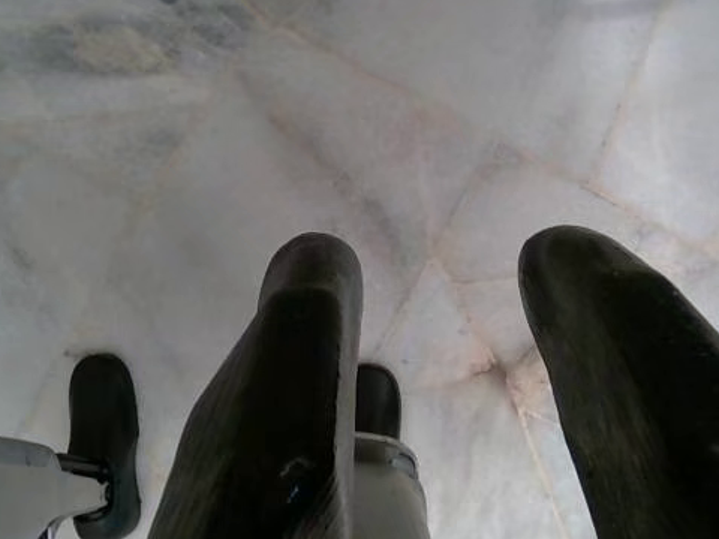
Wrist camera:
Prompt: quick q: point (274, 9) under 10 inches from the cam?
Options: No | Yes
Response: No

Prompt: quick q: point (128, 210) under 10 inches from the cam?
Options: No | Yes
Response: No

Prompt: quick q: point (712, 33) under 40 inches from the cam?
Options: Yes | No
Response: Yes

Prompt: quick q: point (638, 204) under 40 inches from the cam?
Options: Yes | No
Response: Yes

